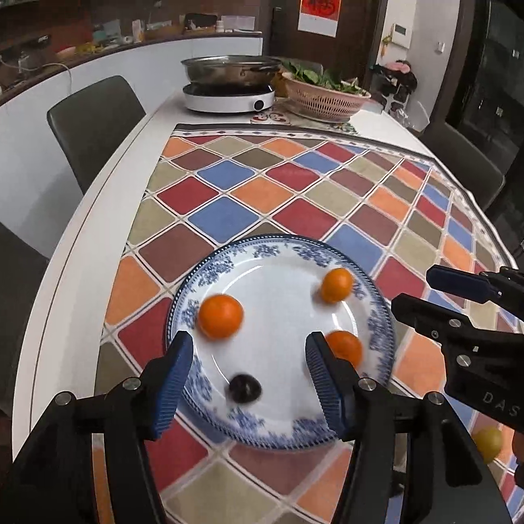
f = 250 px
[request] check: width of the small orange located at (221, 312) < 0.02m? Return a boolean.
[reply] False
